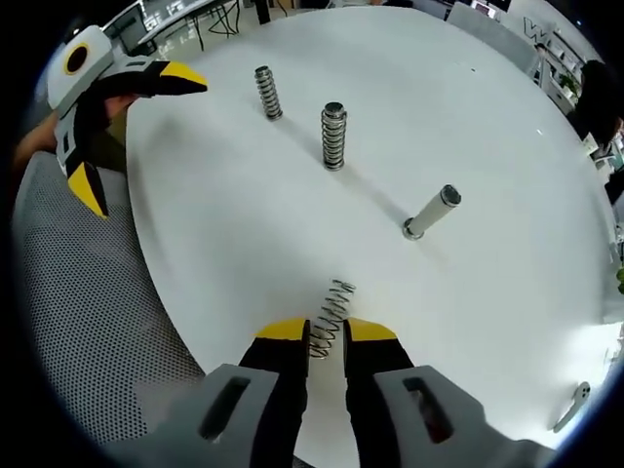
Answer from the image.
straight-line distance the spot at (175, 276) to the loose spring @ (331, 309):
126 millimetres
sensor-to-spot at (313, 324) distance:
123 millimetres
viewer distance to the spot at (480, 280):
123 millimetres
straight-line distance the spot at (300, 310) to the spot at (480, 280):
139 millimetres
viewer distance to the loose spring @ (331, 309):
125 millimetres
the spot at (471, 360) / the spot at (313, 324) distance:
131 millimetres
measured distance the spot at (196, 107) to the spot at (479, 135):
356 millimetres
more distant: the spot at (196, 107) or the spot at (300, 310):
The spot at (196, 107)
